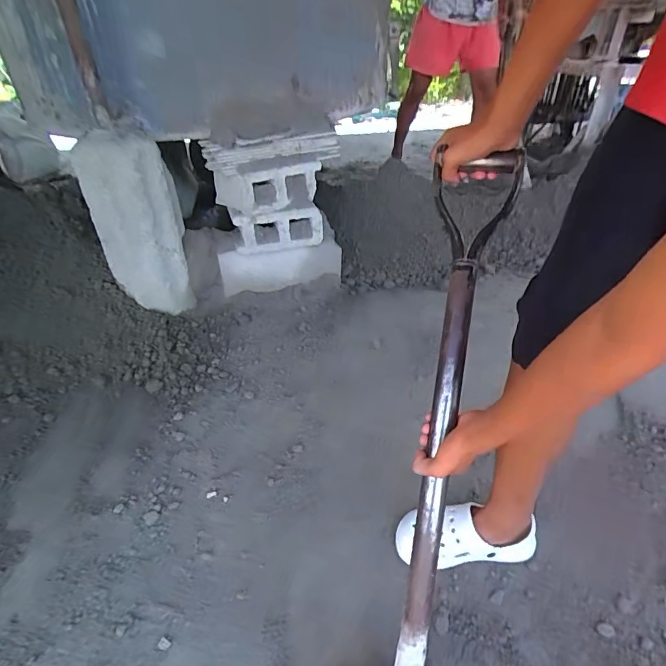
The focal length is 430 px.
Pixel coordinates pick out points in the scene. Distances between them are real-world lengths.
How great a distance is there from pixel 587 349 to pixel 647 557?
2.287 feet

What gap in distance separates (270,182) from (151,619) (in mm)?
1031

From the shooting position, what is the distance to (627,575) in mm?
735

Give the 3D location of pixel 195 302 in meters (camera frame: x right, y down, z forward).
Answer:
(-0.420, -0.093, 1.315)

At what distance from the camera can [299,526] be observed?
81.9 centimetres

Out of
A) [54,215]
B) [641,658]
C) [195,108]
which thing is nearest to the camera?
[641,658]

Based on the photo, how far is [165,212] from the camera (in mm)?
1151

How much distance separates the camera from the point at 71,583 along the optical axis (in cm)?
74.1

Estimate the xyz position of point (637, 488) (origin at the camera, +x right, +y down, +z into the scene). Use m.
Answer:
(0.611, 0.312, 0.861)

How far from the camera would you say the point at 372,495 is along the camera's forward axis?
2.810 ft

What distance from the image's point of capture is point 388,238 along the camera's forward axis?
161.8 centimetres

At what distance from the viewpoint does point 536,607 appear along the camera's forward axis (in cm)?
70.0

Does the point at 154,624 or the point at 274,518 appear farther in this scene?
the point at 274,518

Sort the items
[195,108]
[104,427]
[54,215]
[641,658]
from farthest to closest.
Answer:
[54,215] > [195,108] > [104,427] > [641,658]

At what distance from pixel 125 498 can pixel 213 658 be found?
0.357 metres

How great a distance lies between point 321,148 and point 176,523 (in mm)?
1063

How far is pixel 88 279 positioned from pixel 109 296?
0.261 ft

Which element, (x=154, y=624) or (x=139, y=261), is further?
(x=139, y=261)

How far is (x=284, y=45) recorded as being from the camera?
3.692 feet

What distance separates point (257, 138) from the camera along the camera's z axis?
1.158 meters

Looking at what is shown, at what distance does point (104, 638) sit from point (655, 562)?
0.924 meters

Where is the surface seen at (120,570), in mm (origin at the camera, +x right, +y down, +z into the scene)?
(-372, 416, 754)

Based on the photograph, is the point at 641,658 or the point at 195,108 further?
the point at 195,108
